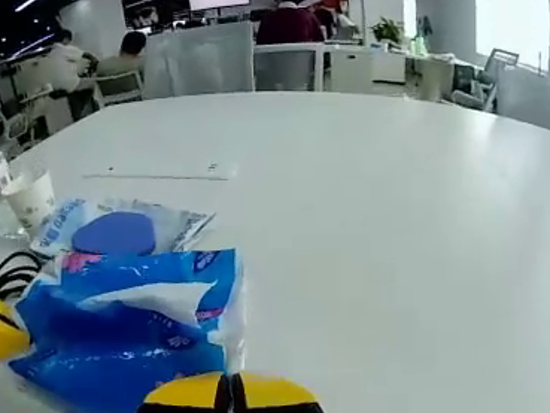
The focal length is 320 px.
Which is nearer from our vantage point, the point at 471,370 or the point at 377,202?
the point at 471,370

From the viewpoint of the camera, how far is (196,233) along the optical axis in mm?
337

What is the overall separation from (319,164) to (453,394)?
0.381 m

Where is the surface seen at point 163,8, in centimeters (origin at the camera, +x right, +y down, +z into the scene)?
(-123.5, -246.6, 311.3)

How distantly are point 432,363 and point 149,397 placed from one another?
0.214 meters

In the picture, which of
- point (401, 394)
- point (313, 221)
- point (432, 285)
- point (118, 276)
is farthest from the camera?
point (313, 221)

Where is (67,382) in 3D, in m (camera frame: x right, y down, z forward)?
(-0.101, 0.088, 0.113)

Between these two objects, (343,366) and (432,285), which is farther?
(432,285)

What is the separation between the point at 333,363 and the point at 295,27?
8.575 ft

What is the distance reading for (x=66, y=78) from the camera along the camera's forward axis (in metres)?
2.788

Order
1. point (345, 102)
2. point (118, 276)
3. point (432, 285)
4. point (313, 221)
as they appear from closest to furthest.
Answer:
point (118, 276), point (432, 285), point (313, 221), point (345, 102)

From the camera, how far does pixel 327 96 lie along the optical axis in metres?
0.931

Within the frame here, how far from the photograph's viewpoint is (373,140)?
0.586m

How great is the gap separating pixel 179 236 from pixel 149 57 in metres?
1.148

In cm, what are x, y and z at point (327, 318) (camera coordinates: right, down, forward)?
(4.5, 9.0, 24.5)

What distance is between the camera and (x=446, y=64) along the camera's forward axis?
2512 millimetres

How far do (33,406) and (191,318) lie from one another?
0.185 m

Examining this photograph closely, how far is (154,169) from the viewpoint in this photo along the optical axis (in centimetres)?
50.7

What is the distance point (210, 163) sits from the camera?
0.512 m

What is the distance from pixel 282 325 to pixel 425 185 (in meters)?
0.320

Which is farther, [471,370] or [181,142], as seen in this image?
[181,142]

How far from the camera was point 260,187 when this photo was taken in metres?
0.436

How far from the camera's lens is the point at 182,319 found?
4.96 inches
